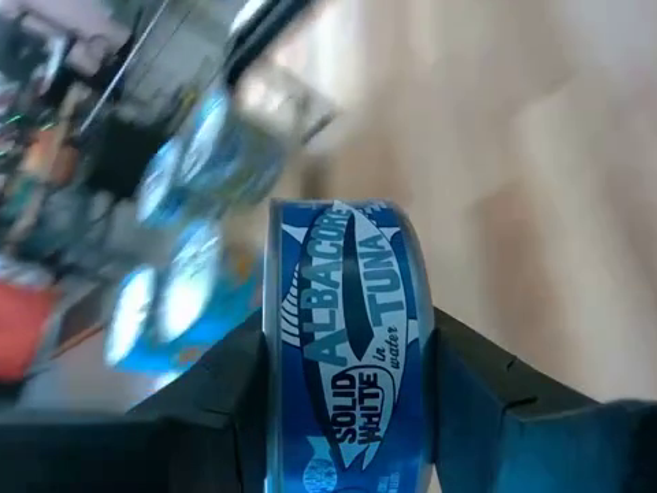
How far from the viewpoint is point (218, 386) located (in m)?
0.064

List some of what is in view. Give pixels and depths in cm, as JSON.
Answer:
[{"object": "blue-labelled albacore tuna tin", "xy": [344, 359], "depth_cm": 7.8}]

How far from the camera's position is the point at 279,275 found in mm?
85

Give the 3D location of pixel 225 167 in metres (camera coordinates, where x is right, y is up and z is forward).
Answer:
(-0.086, 0.065, 0.364)

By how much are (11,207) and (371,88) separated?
11.675 ft

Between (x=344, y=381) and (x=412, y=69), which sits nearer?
(x=344, y=381)

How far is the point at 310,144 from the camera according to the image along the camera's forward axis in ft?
1.576

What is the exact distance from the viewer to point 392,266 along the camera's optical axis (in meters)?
0.088

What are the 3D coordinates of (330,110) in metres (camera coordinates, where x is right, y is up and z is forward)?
(0.001, 0.146, 0.479)

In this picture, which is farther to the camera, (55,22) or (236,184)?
(55,22)

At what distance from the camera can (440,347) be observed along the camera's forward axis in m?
0.084

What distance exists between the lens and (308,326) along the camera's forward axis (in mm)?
80

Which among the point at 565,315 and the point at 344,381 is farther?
the point at 565,315

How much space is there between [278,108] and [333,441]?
54.8 centimetres

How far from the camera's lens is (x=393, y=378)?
0.080m

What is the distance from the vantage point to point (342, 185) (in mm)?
410

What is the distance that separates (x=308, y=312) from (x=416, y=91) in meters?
0.348

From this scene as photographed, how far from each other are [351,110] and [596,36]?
22.0 centimetres
